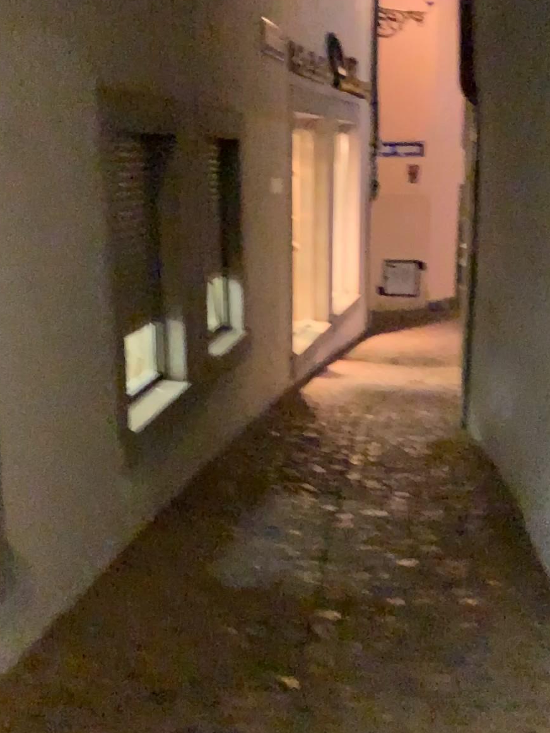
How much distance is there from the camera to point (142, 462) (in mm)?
4061

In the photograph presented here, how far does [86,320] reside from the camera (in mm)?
3410

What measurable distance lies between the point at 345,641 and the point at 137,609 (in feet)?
2.44

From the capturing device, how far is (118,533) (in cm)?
386

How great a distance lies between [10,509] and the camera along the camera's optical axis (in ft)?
9.38

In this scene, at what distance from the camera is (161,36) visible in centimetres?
420

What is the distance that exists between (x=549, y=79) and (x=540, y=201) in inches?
21.8

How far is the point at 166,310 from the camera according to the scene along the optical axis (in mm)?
4372

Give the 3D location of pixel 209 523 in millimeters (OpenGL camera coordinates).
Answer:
(-294, -701, -4453)

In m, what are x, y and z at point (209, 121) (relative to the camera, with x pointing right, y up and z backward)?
(-0.32, 1.20, -4.98)

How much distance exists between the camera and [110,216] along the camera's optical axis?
3643 mm

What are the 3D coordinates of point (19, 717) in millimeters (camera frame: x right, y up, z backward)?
(-694, -954, -2704)

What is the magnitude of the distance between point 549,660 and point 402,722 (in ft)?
2.00

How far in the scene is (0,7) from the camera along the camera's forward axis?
2720 millimetres

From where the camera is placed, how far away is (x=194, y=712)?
9.12 ft
